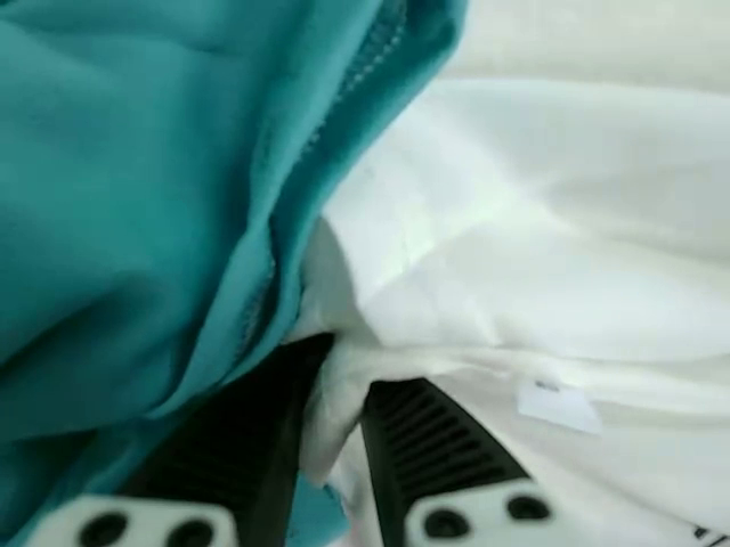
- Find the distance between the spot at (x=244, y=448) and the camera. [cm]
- It's 8.9 centimetres away.
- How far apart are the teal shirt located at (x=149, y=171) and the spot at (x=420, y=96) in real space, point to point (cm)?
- Close to 4.9 centimetres.
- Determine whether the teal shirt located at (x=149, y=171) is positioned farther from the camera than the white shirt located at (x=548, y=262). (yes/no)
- no
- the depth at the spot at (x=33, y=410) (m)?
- 0.083 metres from the camera.
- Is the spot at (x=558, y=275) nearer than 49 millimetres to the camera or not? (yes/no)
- no
